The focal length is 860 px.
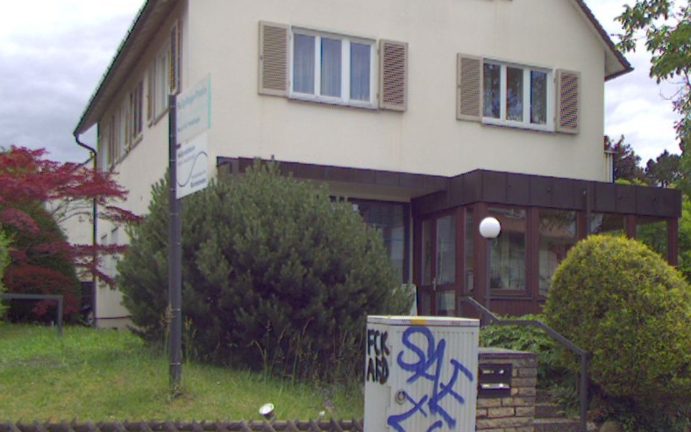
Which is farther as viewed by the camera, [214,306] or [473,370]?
[214,306]

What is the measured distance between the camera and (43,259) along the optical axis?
66.5 feet

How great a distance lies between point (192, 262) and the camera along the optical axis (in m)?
8.39

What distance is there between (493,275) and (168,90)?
10.4 metres

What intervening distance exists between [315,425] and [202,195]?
3659 mm

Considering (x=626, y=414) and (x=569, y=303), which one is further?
(x=569, y=303)

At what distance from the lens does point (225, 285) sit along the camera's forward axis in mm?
8270

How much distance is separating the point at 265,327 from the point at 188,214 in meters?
1.44

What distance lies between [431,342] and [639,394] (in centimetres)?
505

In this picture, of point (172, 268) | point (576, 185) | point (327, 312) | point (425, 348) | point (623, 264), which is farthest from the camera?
point (576, 185)

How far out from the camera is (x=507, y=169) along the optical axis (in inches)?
655

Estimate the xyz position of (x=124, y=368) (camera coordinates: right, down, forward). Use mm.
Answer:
(-1983, 1303, 7624)

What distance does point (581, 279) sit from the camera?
395 inches

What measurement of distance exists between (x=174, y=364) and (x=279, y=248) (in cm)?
165

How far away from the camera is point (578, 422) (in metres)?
9.63

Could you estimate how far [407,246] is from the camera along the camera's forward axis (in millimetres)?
18574

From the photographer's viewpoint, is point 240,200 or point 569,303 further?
point 569,303

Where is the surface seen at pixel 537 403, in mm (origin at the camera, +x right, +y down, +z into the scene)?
(2276, 2131, 10094)

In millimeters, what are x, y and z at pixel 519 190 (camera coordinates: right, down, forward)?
(3323, -453, 16695)

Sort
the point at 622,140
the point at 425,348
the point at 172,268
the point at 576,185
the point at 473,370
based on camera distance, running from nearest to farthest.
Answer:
the point at 425,348
the point at 473,370
the point at 172,268
the point at 576,185
the point at 622,140

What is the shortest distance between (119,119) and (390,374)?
59.8 feet

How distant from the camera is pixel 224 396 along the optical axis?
7064 millimetres

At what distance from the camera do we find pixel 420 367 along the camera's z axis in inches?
231
